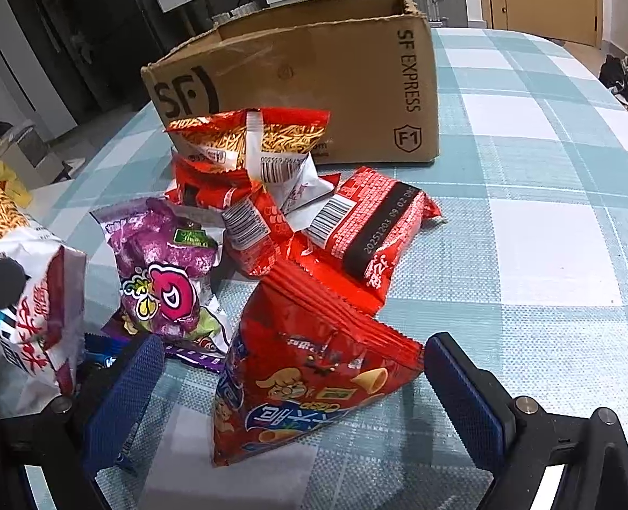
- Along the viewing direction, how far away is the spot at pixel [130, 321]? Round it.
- Looks like 6 inches.
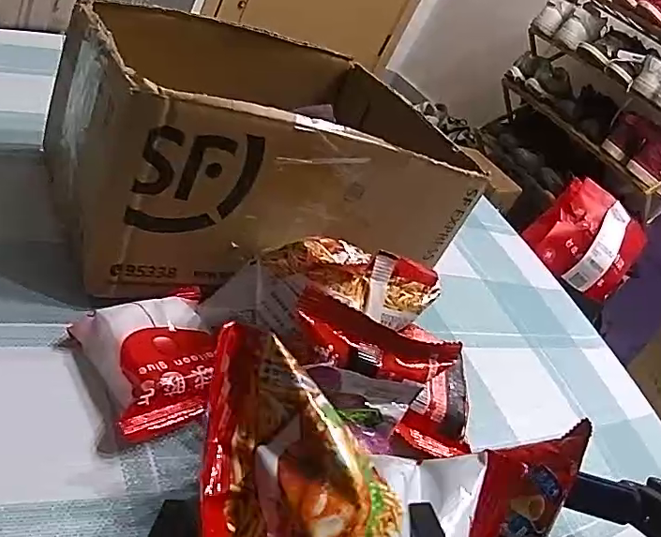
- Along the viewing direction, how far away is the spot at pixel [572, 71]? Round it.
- Looks like 70 inches.
